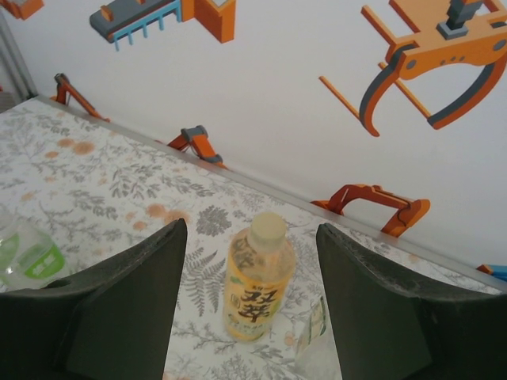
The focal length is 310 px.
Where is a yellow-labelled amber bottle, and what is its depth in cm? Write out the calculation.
Location: (261, 260)
Edge pixels: (226, 272), (289, 280)
Size in pixels = √((289 − 226)² + (280 − 272)²) = 64 px
True size ≈ 5.7 cm
Distance from the camera = focal length × true size ÷ size in pixels = 310 × 5.7 ÷ 64 = 27.6 cm
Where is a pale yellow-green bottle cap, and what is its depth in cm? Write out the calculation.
Location: (268, 227)
Edge pixels: (266, 212), (266, 251)
Size in pixels = 251 − 212 = 39 px
True size ≈ 3.2 cm
Distance from the camera = focal length × true size ÷ size in pixels = 310 × 3.2 ÷ 39 = 25.4 cm
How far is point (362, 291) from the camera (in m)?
0.088
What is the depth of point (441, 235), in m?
0.518
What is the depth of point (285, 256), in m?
0.276
